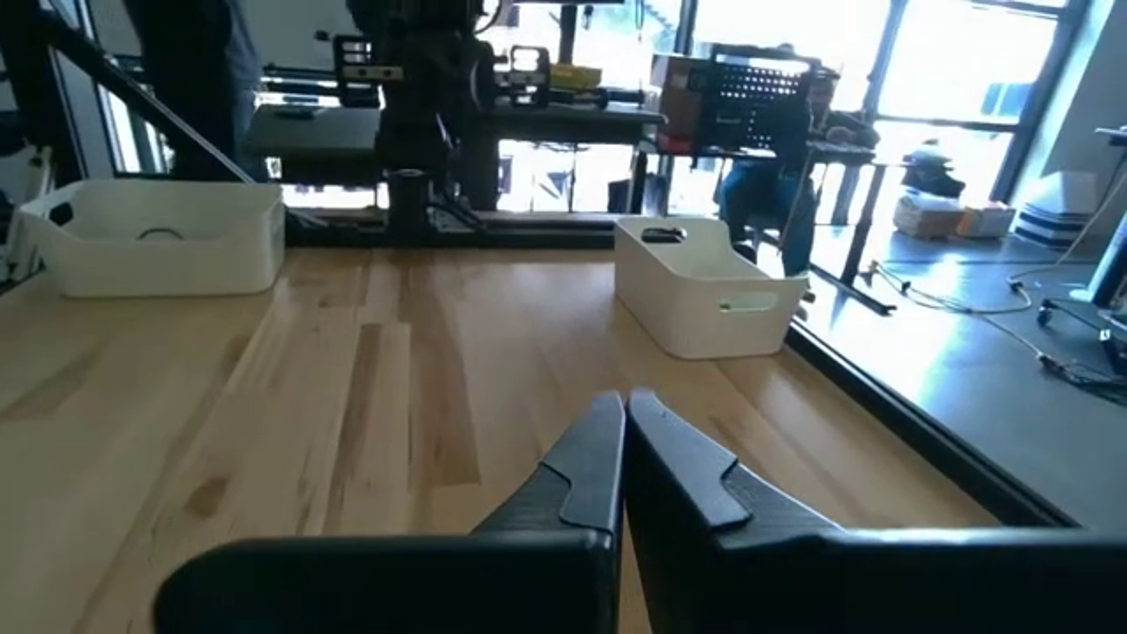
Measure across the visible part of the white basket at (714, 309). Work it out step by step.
Real size ≈ 19.6 cm
Opposite edges: (617, 288), (805, 288)
Size in the image = 805 - 617 = 188 px
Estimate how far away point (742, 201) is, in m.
3.03
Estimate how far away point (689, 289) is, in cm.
49.0
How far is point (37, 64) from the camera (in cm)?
55.9
